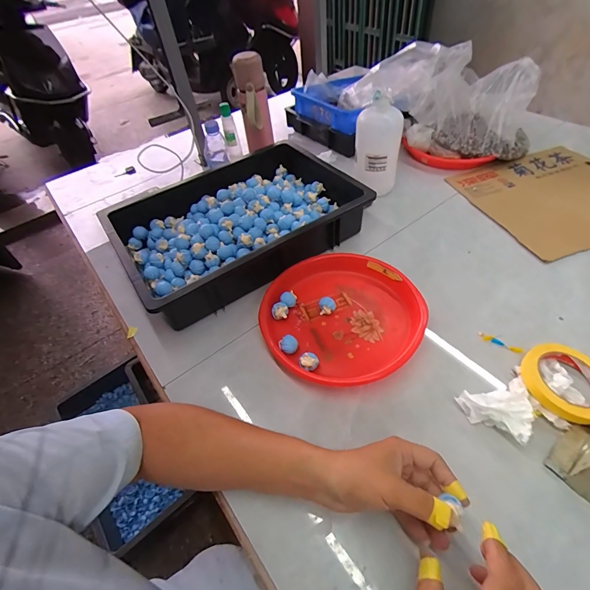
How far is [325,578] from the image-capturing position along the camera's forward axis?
0.355 metres

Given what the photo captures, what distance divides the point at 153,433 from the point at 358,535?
0.252 metres

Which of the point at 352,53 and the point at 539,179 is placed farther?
the point at 352,53

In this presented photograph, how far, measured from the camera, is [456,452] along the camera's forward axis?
42.9 centimetres

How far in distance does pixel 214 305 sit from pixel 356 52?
2.314m

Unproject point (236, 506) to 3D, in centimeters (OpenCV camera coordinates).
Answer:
(-6.9, 24.9, 40.6)

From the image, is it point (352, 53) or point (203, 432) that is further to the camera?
point (352, 53)

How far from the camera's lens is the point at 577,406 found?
1.403 feet

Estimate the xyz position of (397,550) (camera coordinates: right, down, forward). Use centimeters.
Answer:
(10.6, 26.6, 35.8)

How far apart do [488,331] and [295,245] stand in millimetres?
336

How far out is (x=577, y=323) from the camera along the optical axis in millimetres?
524

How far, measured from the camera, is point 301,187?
30.72 inches

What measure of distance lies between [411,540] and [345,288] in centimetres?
36.4

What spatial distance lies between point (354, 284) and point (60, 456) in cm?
46.0

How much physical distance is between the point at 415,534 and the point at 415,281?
14.97 inches

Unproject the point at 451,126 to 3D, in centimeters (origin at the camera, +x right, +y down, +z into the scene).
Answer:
(37.7, -40.5, 83.1)

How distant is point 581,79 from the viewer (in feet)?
5.332

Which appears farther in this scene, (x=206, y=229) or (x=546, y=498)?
(x=206, y=229)

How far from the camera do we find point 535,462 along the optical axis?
1.334 feet

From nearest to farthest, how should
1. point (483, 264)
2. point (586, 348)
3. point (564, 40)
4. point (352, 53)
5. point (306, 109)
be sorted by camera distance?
1. point (586, 348)
2. point (483, 264)
3. point (306, 109)
4. point (564, 40)
5. point (352, 53)

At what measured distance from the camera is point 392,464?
0.353 meters

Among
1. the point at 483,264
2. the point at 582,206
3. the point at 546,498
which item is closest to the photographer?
the point at 546,498

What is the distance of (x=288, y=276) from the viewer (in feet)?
2.022
